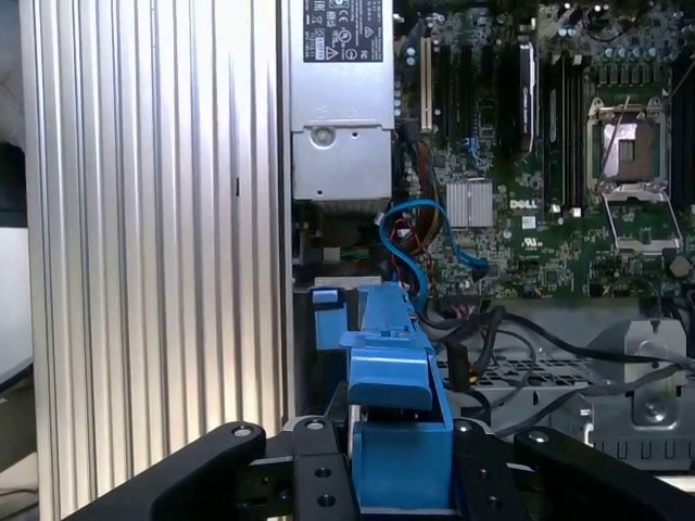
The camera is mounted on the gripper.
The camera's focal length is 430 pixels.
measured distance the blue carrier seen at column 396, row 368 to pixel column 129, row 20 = 48cm.
